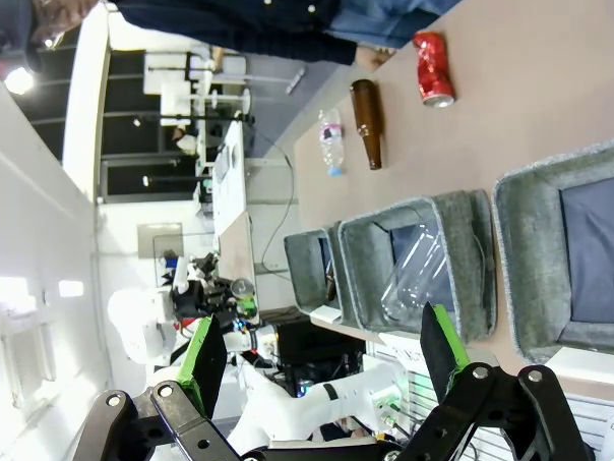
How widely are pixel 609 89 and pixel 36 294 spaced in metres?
3.608

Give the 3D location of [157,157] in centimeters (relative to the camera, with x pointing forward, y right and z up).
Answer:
(550.7, -238.2, 116.5)

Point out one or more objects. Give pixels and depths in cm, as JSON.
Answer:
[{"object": "red can", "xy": [433, 69], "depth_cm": 52.9}]

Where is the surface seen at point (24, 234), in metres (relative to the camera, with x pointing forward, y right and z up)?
(2.459, -2.344, -0.028)

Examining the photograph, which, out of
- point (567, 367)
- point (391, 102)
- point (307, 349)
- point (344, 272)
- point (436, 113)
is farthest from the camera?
point (307, 349)

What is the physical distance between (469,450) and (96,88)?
5.839m

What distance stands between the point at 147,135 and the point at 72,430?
437.8 centimetres

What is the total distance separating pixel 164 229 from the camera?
222.49 inches

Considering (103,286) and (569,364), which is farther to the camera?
(103,286)

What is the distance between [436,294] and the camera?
617mm

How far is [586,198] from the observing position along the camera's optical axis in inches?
13.55

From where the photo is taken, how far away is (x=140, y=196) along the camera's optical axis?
18.039 feet

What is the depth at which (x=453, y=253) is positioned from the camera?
0.462 meters

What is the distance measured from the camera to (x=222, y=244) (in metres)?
2.683

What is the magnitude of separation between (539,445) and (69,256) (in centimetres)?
458.1

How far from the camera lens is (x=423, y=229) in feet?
2.100

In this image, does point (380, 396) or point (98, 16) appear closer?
point (380, 396)

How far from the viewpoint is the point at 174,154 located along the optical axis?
5622 mm
